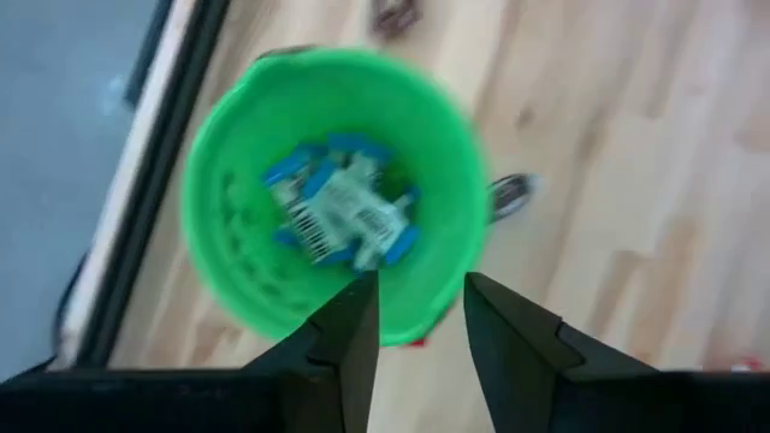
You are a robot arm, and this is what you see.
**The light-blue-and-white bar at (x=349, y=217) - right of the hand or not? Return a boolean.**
False

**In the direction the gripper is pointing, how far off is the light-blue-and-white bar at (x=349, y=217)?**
Approx. 183 millimetres.

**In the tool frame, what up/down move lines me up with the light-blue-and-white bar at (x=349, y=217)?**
44 millimetres down.

